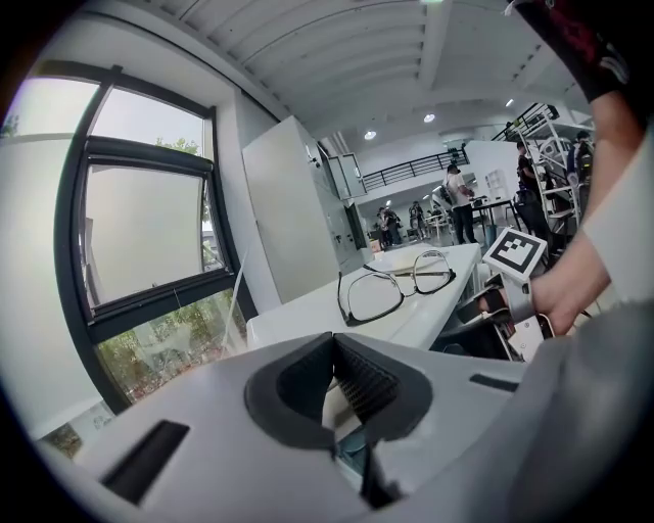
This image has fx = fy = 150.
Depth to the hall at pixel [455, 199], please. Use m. 2.189
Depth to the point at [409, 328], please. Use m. 0.113
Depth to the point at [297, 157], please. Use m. 0.710
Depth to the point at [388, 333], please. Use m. 0.116
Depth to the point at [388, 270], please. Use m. 0.252
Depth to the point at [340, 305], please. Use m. 0.189
